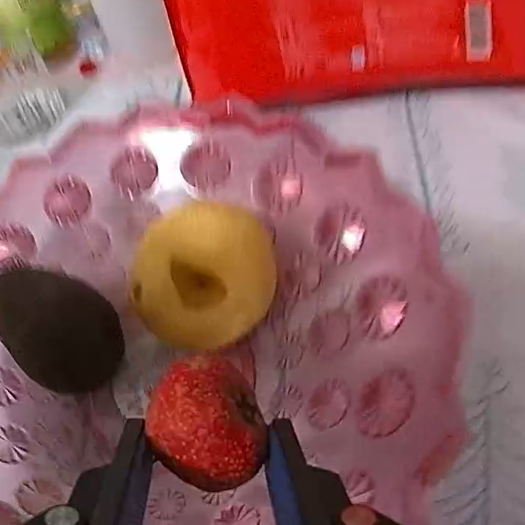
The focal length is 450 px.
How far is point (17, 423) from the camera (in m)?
0.222
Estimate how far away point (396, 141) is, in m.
0.277
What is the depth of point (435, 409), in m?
0.143
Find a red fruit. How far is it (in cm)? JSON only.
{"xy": [206, 420], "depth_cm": 10.6}
